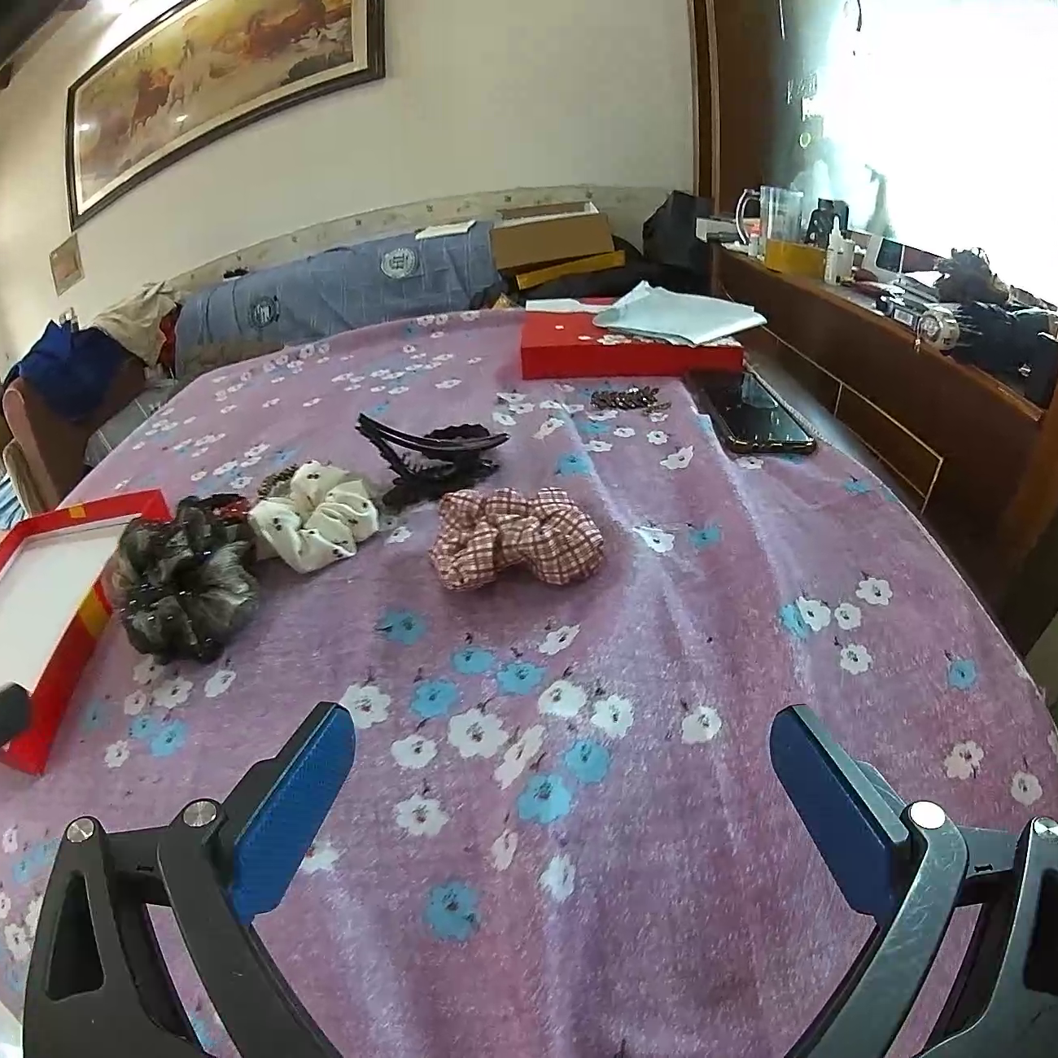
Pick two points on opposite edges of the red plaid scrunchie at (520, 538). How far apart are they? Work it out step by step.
True size ≈ 9.2 cm
Opposite edges: (434, 540), (603, 536)
Size in the image = √((603 − 434)² + (540 − 536)²) = 169 px
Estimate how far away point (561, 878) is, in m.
0.137
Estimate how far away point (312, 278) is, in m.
1.435
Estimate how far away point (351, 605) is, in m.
0.255
